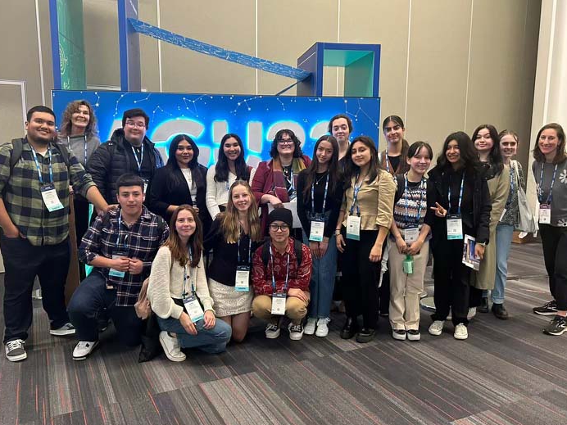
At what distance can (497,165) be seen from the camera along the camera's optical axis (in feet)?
9.60

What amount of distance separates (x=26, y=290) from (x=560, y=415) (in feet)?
9.79

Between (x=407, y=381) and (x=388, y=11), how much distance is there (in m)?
5.00

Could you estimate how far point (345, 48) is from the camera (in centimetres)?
392

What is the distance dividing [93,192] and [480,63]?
5957 millimetres

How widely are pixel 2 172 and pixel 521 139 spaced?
23.5 ft

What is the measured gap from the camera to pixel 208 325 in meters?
2.50

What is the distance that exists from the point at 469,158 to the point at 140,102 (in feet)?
7.82

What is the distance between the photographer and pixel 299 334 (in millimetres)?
2867

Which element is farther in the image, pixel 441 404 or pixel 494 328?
pixel 494 328

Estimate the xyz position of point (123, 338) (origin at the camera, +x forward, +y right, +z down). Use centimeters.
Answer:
(266, -100, 79)

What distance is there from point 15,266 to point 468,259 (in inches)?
110

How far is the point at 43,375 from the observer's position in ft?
7.76

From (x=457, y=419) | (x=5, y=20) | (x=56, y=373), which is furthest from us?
(x=5, y=20)

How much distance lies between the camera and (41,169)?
8.26ft

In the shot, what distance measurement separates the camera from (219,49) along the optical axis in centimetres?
379

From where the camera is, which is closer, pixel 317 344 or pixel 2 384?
pixel 2 384

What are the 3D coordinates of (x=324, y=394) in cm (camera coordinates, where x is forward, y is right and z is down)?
(222, 21, 94)

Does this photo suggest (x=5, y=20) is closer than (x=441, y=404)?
No

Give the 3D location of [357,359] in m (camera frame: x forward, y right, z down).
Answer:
(2.60, 0.45, 0.90)

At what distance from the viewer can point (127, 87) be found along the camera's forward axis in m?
3.39

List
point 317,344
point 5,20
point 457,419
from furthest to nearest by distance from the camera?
point 5,20 → point 317,344 → point 457,419

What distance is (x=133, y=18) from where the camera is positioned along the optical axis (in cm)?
361
